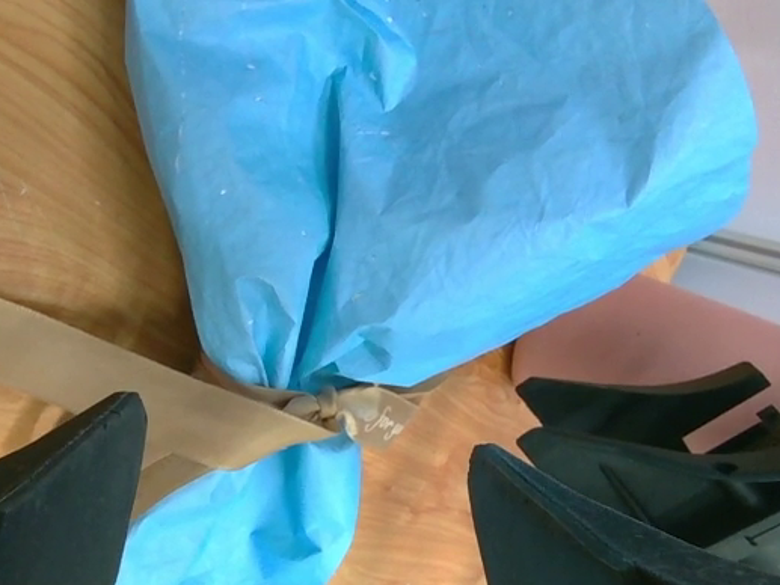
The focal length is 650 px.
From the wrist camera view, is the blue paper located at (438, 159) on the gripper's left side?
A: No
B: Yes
A
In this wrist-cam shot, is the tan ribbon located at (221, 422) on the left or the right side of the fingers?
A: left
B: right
A
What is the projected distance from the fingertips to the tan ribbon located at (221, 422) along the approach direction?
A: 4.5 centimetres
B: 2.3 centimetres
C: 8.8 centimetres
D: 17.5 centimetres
A
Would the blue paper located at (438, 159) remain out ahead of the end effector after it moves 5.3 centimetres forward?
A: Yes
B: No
A
